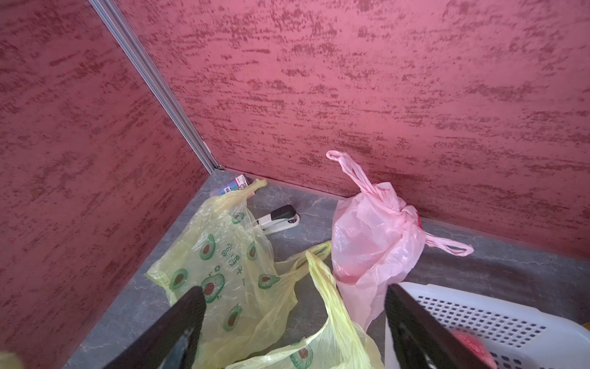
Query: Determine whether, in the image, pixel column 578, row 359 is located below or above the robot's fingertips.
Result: Below
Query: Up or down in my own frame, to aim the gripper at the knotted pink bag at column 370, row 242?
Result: Down
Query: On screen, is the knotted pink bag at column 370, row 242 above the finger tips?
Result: Yes
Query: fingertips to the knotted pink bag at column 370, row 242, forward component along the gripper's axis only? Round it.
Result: 23 centimeters
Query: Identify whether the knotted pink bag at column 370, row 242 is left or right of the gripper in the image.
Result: Right
